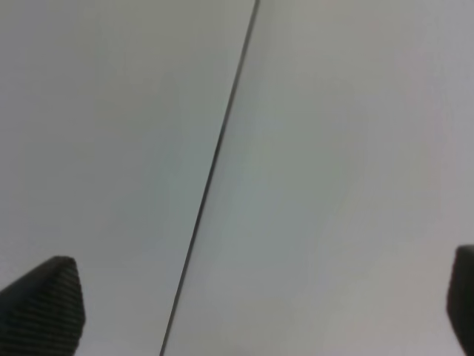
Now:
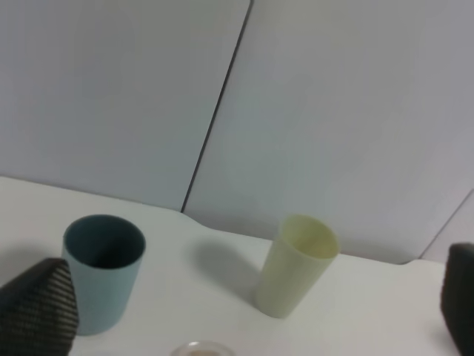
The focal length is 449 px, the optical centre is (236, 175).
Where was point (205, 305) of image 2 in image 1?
out of view
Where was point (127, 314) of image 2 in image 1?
out of view
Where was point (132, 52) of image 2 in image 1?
[65, 178]
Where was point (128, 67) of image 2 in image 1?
[60, 197]
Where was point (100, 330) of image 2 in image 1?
out of view
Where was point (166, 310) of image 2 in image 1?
out of view
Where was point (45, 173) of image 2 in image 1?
out of view
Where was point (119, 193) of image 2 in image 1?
out of view
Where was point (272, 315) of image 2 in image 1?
out of view
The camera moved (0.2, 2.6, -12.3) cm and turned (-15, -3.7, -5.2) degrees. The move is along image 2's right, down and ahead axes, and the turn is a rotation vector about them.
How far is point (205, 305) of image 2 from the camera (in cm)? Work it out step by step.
In image 1: out of view, so can't triangulate
Estimated depth ≈ 46.5 cm
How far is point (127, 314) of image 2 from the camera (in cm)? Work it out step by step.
In image 1: out of view, so can't triangulate
Estimated depth ≈ 42.1 cm
